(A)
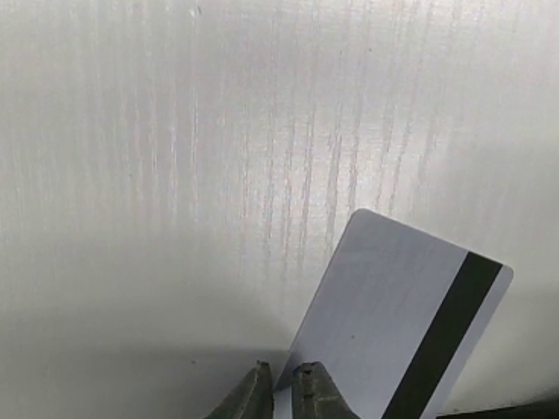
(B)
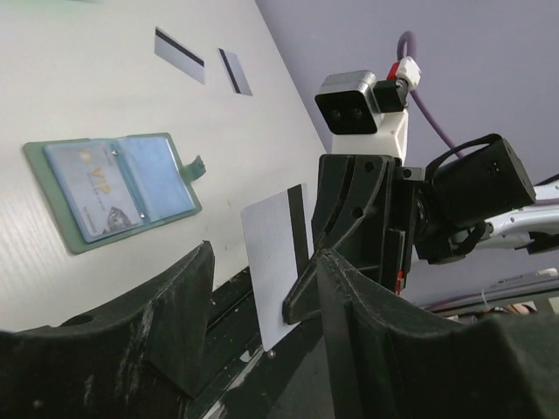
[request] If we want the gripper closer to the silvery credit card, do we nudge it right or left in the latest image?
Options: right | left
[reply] left
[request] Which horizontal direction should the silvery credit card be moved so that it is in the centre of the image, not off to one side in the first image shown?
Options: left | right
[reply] left
